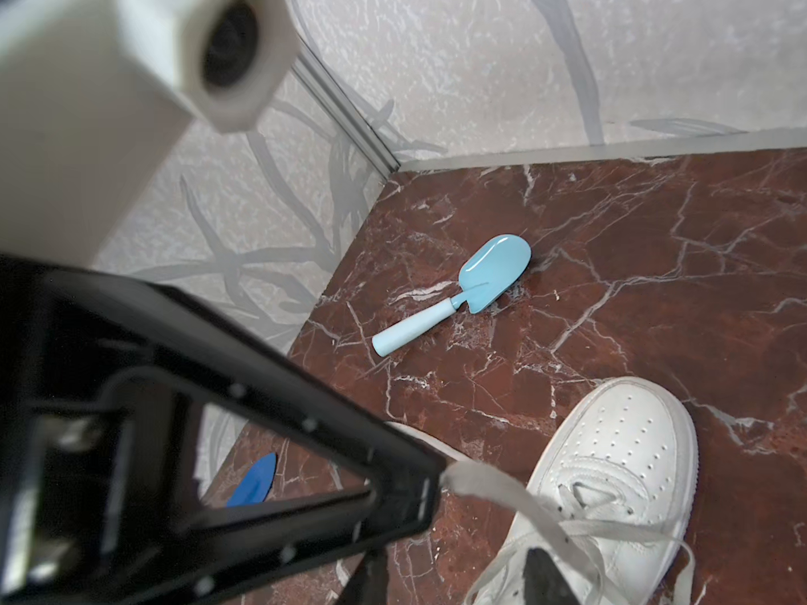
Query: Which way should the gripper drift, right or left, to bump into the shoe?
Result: Right
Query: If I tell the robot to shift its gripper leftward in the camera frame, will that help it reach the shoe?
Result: No
